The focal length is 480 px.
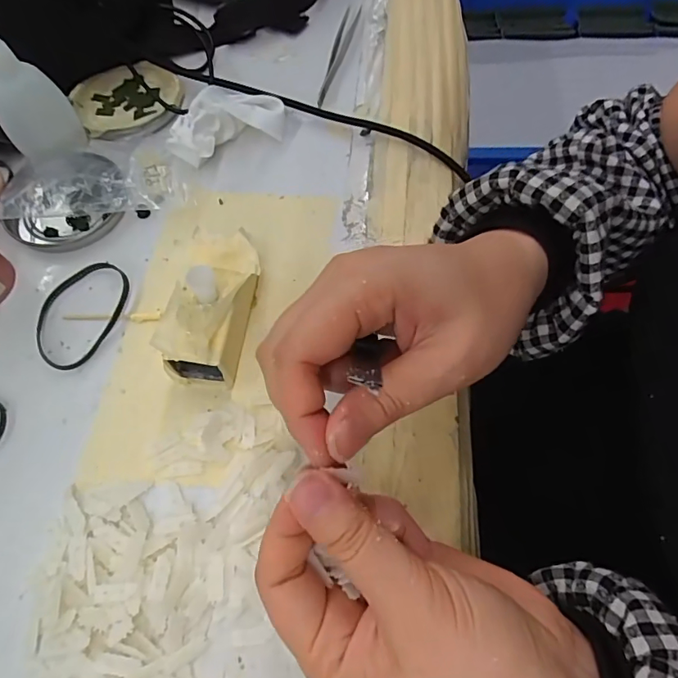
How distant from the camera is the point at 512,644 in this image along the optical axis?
0.487 ft

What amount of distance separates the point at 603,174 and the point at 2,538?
0.373 meters

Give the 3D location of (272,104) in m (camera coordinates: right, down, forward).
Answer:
(-0.049, -0.171, 0.352)

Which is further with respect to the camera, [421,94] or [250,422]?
[421,94]

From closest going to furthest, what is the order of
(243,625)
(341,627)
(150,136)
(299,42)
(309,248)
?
(341,627)
(243,625)
(309,248)
(150,136)
(299,42)

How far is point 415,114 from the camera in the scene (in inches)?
13.89

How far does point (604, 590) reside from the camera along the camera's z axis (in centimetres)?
18.8

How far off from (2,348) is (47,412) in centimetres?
5.6

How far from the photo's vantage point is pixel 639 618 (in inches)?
6.72

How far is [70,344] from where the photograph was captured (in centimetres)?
28.4

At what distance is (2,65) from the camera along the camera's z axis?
11.58 inches

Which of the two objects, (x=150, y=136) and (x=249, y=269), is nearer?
(x=249, y=269)

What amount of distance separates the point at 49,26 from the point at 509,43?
0.554 m

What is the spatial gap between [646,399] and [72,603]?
0.318m

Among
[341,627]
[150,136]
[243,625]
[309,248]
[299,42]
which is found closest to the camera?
[341,627]

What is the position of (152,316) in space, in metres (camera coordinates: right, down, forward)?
(-0.111, -0.013, 0.288)

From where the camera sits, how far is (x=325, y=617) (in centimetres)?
16.9

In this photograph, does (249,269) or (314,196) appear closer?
(249,269)

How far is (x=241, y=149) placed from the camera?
34.7 cm

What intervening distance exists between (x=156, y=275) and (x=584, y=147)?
26.6cm

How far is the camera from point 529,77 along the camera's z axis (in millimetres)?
629

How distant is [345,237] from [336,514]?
196 mm

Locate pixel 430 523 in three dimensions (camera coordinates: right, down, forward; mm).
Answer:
(45, 91, 237)
